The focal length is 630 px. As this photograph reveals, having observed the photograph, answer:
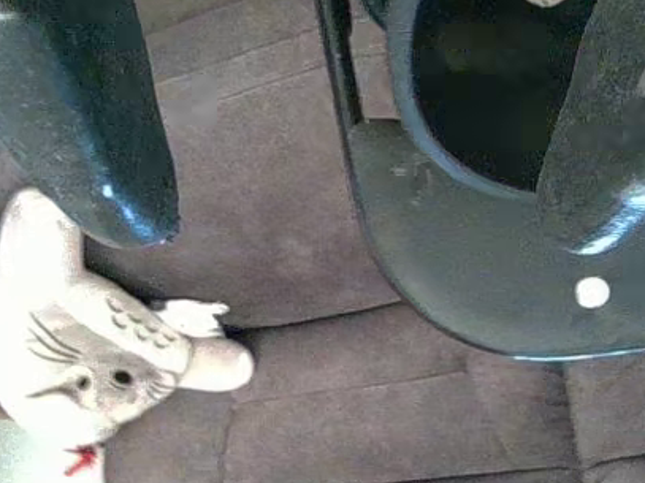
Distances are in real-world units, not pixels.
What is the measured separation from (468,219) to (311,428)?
1.768 ft

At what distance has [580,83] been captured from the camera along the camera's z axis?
0.276 feet

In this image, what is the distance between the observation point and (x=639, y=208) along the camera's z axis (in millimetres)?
82

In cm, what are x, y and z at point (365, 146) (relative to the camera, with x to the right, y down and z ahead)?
(2.0, -4.3, 29.2)

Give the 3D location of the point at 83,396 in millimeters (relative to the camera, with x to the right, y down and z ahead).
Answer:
(-228, 148, 604)

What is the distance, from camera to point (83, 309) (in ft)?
1.96

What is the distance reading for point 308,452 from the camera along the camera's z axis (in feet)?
2.50

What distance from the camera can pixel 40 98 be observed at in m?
0.07

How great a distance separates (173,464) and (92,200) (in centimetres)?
79.1

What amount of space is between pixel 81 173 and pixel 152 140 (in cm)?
1.5

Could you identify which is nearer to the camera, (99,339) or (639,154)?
(639,154)

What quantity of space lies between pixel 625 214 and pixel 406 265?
8.41 inches

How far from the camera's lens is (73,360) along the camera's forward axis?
1.948ft

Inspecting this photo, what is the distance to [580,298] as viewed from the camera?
275 millimetres

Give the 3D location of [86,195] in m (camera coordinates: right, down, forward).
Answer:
(-0.029, -0.006, 0.080)

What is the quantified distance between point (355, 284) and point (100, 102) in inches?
25.56

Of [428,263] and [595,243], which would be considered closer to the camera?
[595,243]

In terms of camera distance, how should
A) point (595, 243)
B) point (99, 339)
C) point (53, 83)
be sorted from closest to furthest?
1. point (53, 83)
2. point (595, 243)
3. point (99, 339)

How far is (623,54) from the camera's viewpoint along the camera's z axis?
0.07m

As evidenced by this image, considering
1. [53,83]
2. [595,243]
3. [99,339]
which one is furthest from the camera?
[99,339]

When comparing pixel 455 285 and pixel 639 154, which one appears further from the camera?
pixel 455 285

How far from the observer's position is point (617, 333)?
0.883ft
